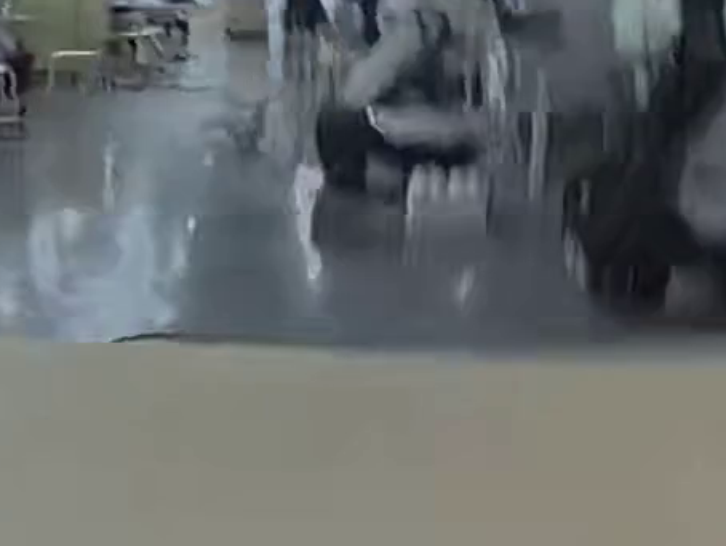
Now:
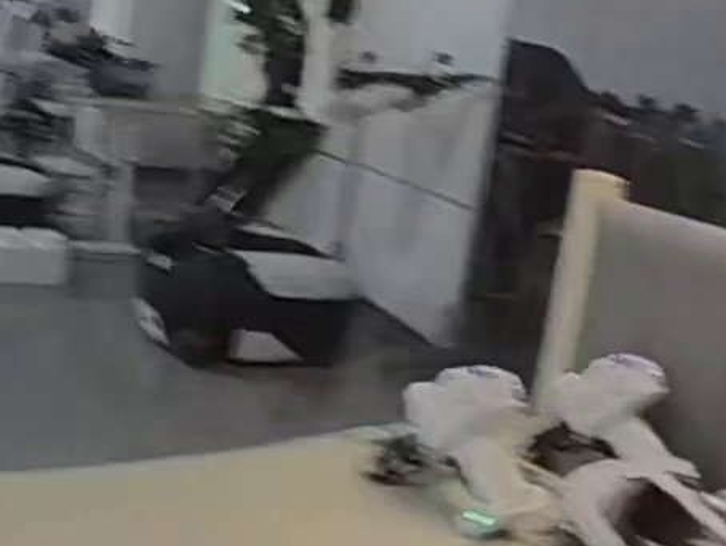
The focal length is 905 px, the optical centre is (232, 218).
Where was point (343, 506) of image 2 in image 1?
out of view
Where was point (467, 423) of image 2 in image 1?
out of view
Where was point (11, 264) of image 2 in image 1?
[431, 212]
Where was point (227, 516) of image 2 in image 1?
[708, 397]
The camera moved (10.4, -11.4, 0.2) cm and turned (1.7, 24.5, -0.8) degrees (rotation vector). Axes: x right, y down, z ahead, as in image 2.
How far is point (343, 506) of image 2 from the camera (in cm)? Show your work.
Match in image 1: out of view, so can't triangulate
Estimated depth ≈ 103.5 cm
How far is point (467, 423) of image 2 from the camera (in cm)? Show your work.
Match in image 1: out of view, so can't triangulate
Estimated depth ≈ 101.8 cm
